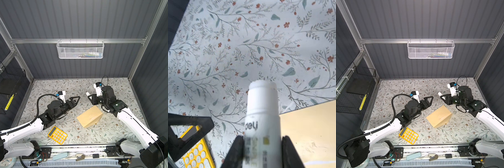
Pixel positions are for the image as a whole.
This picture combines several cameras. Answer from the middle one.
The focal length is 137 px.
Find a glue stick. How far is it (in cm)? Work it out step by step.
Pixel: (262, 115)
Edges: (244, 135), (280, 135)
Size in the image = 280 − 244 = 36 px
Actual size ≈ 2.3 cm
Distance = focal length × actual size / size in the image = 137 × 2.3 / 36 = 8.8 cm
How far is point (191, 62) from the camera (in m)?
0.51
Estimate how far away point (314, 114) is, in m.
0.29
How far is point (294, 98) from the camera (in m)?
0.32
